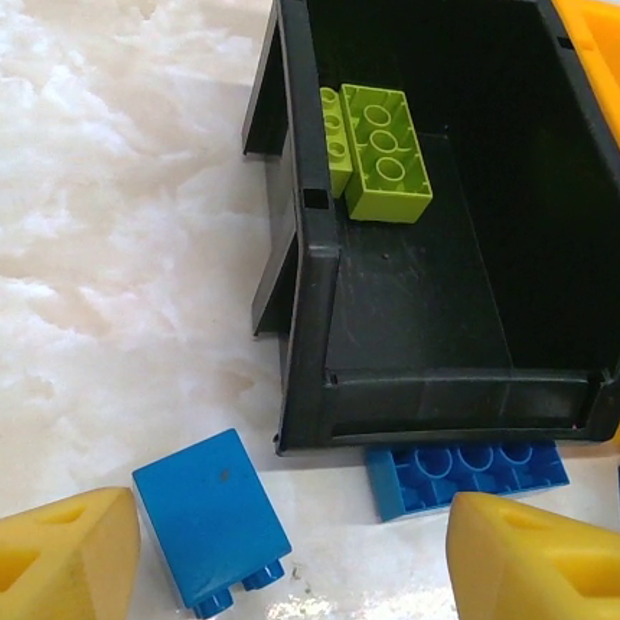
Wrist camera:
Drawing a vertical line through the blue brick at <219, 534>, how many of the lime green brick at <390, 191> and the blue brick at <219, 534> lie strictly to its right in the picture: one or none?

one

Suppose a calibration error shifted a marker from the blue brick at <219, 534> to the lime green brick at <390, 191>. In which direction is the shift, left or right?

right

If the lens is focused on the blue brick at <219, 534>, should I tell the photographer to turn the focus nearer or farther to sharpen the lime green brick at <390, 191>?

farther

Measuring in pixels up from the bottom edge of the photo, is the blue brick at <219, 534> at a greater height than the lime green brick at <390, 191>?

no

